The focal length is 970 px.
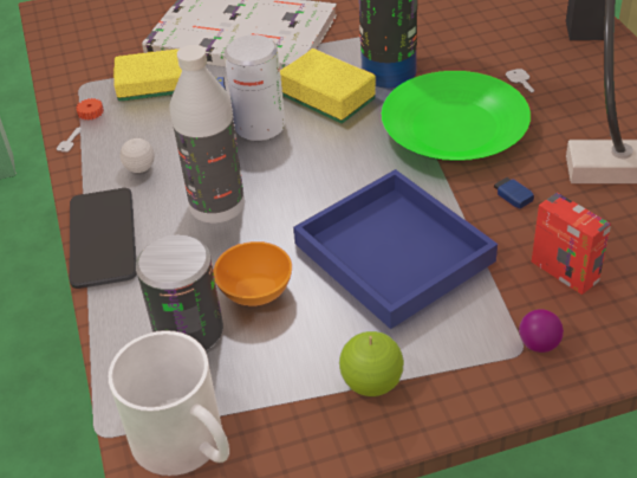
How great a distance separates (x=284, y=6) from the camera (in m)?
1.45

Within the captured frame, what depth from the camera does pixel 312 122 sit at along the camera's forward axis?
127.6 centimetres

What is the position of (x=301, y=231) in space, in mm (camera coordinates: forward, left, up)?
(1088, 19, 9)

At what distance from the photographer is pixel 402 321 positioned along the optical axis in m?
1.02

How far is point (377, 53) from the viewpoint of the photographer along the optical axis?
50.68 inches

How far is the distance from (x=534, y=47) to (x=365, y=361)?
64.7cm

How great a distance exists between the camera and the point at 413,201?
114.5cm

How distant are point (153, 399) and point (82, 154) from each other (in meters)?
0.43

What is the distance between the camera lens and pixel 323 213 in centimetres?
110.8

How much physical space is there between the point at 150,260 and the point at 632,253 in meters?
0.52

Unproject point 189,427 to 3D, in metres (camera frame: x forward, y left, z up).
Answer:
(0.862, 0.115, -0.168)

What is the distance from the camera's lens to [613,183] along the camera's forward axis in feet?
3.79

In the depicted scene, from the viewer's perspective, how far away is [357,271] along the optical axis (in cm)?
107.2

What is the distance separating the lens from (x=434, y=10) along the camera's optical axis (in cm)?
145.8

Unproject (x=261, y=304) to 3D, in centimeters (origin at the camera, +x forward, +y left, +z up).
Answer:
(103.4, 6.0, -7.0)

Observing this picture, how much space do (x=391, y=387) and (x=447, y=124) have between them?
17.26 inches

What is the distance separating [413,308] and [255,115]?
352 millimetres
